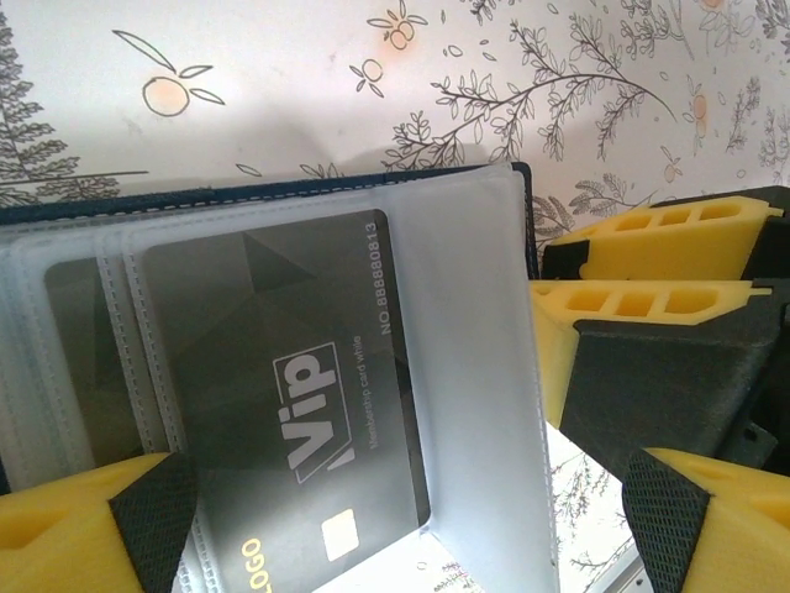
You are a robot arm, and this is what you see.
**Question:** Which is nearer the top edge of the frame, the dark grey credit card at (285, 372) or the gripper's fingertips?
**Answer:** The dark grey credit card at (285, 372)

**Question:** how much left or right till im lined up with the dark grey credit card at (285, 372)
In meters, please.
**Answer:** 0.027m to the left

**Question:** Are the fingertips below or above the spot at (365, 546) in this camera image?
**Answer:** Above

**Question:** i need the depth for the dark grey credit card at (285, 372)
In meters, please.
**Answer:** Around 0.106m

